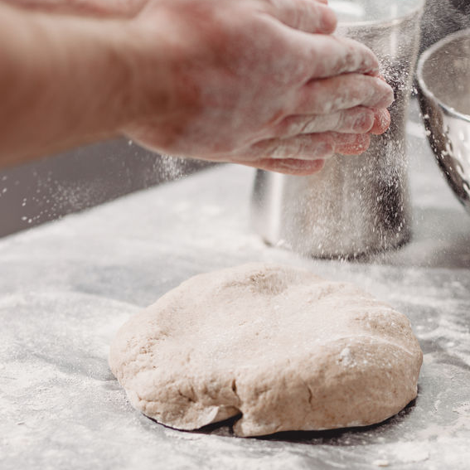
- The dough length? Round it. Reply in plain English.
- 20 cm, roughly.
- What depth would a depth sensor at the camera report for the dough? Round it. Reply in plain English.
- 87 cm from the camera.
